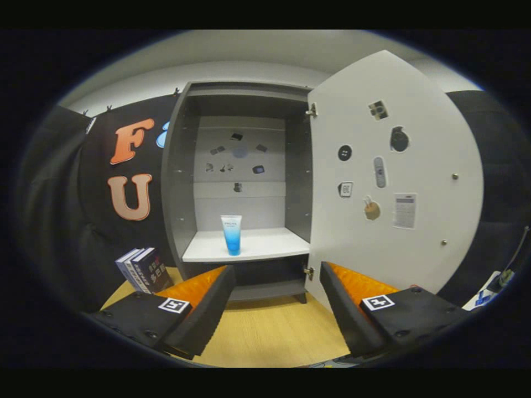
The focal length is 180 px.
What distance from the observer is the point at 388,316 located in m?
0.050

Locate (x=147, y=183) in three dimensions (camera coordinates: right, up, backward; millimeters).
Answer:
(-582, 92, -759)

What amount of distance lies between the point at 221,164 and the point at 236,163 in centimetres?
5.7

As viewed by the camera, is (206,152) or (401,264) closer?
(401,264)

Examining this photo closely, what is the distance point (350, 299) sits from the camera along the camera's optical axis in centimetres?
8.1

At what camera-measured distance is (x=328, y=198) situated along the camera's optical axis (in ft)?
1.304

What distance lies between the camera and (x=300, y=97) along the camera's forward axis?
1.579 feet

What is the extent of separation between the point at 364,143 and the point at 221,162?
51.8cm

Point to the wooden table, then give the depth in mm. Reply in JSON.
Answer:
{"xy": [273, 331], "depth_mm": 384}

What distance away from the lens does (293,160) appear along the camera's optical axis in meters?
0.625

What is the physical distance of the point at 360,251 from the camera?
11.71 inches

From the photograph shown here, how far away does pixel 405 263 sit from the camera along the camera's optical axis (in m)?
0.196

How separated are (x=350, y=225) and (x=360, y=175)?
11.6cm

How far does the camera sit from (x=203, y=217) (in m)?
0.663

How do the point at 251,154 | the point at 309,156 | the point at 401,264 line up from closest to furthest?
the point at 401,264 < the point at 309,156 < the point at 251,154

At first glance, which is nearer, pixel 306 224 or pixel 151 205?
pixel 306 224

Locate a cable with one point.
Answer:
[513, 258]

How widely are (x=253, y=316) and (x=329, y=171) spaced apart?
1.752ft

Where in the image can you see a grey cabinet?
(179,182)

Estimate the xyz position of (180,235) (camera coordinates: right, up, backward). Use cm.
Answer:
(-22.9, -10.7, -44.5)
